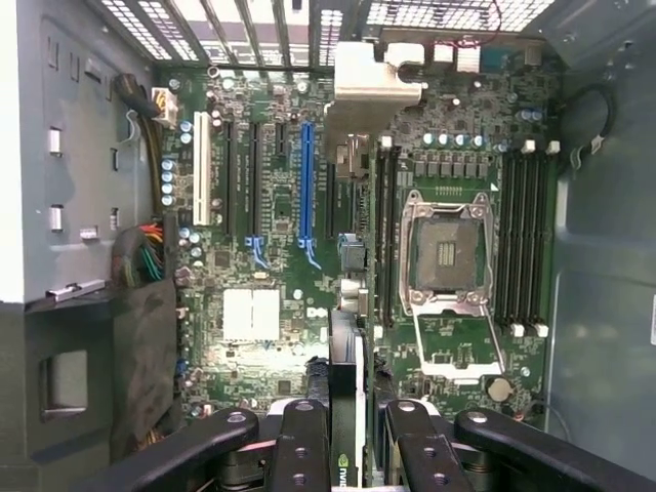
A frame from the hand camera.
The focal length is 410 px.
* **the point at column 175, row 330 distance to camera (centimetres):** 32
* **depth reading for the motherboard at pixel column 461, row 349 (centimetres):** 34
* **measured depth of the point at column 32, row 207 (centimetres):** 18
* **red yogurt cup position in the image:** not in the image
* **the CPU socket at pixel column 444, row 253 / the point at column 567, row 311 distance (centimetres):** 11
